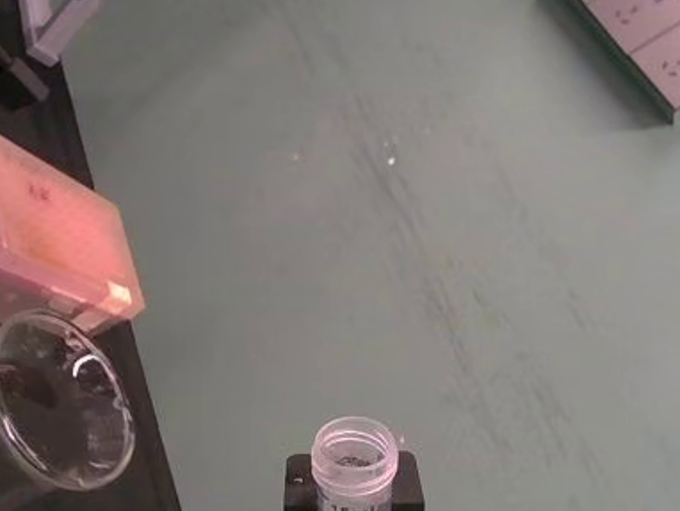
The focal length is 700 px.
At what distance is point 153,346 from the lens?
923 mm

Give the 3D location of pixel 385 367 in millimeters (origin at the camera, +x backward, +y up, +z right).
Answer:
(-799, -126, 51)

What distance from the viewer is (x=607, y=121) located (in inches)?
30.96

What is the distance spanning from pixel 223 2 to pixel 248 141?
0.250 m

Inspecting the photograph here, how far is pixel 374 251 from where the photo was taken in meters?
0.842

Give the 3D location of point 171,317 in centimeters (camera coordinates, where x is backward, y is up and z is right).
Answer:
(-92.2, -8.2, -22.2)

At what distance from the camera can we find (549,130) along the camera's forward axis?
807 mm

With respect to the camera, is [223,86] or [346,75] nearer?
[346,75]

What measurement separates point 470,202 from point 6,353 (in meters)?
0.705

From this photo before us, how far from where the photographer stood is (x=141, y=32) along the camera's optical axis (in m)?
1.093

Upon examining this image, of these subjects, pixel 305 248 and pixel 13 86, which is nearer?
pixel 13 86

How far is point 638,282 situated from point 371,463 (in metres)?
0.651

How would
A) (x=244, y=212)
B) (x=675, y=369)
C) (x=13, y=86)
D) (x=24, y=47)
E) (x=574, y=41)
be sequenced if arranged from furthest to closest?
(x=244, y=212)
(x=574, y=41)
(x=675, y=369)
(x=24, y=47)
(x=13, y=86)

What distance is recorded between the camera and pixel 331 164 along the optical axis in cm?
89.4

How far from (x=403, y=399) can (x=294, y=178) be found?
0.314m

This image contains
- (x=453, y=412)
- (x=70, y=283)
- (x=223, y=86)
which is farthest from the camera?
(x=223, y=86)

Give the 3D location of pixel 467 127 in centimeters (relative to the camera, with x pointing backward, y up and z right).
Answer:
(-84.5, 15.5, 15.3)

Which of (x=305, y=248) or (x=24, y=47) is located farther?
(x=305, y=248)

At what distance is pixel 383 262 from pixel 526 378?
0.208 metres

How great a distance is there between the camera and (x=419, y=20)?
908 millimetres

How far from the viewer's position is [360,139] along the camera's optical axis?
2.921ft

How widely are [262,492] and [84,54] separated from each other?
2.492ft

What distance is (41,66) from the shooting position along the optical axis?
22.68 inches
